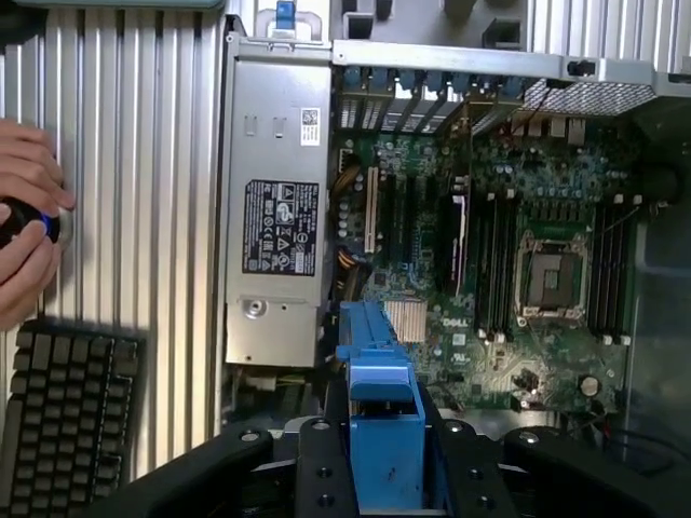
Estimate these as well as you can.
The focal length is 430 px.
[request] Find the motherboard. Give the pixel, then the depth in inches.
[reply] (518, 260), 18 inches
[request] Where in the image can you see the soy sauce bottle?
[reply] I can't spot any soy sauce bottle.
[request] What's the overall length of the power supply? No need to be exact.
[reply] around 8 inches
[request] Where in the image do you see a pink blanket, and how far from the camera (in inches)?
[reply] No pink blanket in view, so I can't say.
